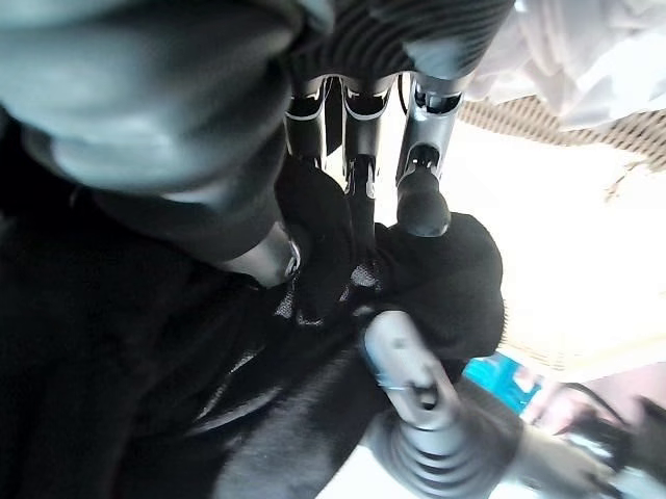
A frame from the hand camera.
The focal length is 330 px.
**If I'm looking through this camera, how far away is the point at x=348, y=367? Answer in centimetres. Round it. Reply in plain English.**
Measured from the camera, the point at x=348, y=367 is 12 cm away.

**distance from camera to the point at x=110, y=179? Answer in centimetres. Round it. Reply in plain English.**
Judging by eye, the point at x=110, y=179 is 5 cm from the camera.

**Tell me how much more distant the point at x=575, y=211 is than the point at x=308, y=147. Answer in centimetres. Round it. Reply in plain English.**
The point at x=575, y=211 sits deeper in the scene than the point at x=308, y=147, by 20 cm.

**Is the point at x=478, y=469 more in the foreground than the point at x=604, y=447? Reply YES or NO.**
YES

**What's the distance to the point at x=439, y=434 from the camera position? Answer in centimetres. Round it. Reply in plain English.**
Looking through the camera, the point at x=439, y=434 is about 13 cm away.

**How far is it from the point at x=308, y=147 over to the point at x=604, y=447? Answer in centimetres. Round it. Reply in plain English.**
As the crow flies, the point at x=308, y=147 to the point at x=604, y=447 is 21 cm.

